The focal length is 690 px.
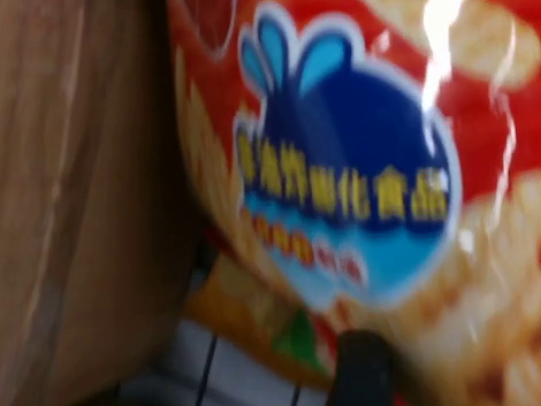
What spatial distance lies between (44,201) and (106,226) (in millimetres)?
32

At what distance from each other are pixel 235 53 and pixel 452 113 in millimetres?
43

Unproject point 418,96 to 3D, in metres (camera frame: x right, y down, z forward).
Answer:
(0.024, -0.018, 0.115)

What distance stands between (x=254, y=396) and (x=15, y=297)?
12.2 cm

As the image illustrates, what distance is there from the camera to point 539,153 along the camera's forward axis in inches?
4.49

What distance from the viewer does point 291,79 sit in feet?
0.41

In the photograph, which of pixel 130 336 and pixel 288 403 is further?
pixel 288 403

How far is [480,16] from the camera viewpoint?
0.374ft

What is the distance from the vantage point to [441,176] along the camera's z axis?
0.12m

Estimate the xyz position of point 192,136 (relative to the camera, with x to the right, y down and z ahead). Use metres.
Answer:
(-0.018, -0.015, 0.160)

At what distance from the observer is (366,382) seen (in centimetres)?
9.2

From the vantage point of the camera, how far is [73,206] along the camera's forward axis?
20.3cm

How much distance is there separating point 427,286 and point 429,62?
0.04m

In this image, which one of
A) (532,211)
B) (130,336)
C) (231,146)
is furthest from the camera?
(130,336)

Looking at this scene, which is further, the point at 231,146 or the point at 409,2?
the point at 231,146

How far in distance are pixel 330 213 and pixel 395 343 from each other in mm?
26

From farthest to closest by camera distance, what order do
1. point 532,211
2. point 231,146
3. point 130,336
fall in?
point 130,336, point 231,146, point 532,211

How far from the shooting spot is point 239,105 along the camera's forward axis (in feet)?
0.45

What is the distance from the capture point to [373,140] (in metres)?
0.12

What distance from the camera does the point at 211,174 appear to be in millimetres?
157

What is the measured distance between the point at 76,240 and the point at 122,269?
0.03 meters

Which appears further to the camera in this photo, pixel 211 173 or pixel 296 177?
pixel 211 173

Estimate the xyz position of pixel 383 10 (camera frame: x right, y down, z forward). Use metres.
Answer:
(0.019, -0.032, 0.116)
